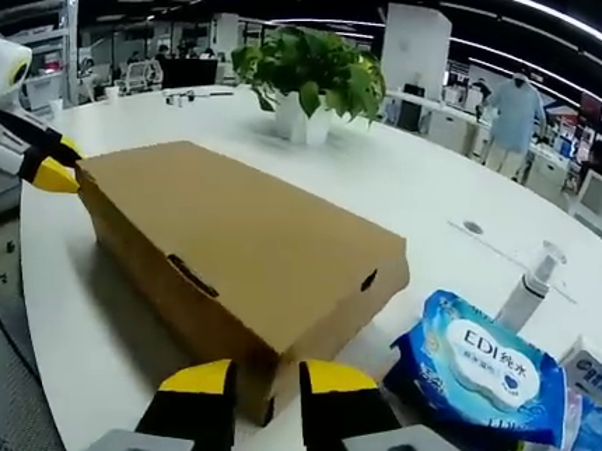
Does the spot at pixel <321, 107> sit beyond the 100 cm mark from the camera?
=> No.
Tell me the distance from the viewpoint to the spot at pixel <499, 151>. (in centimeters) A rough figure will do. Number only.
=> 216
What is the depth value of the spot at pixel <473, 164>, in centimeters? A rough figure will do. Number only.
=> 86
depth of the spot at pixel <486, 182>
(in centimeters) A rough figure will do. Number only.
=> 72
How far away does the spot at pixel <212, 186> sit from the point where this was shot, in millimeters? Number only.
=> 228
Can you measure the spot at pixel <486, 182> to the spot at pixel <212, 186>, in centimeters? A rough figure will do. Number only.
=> 78
